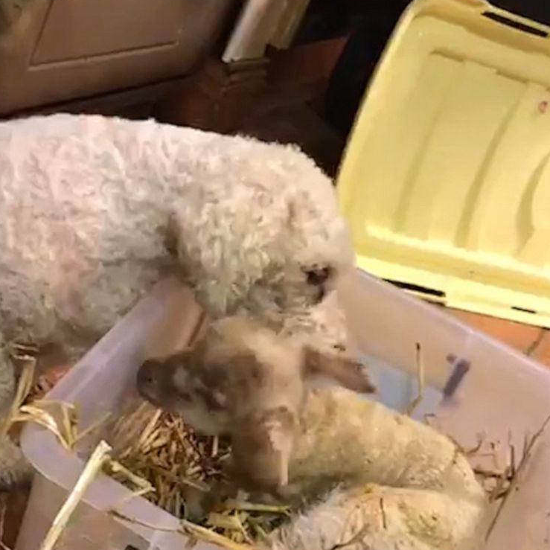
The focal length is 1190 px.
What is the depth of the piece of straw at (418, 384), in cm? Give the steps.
Endpoints: (420, 342), (412, 414)
Actual span ≈ 5.0 cm
Apparent span = √((420 - 412)² + (414 - 342)²) = 72 px
Distance from the camera = focal length · actual span / apparent span = 1190 · 5.0 / 72 = 82.6 cm
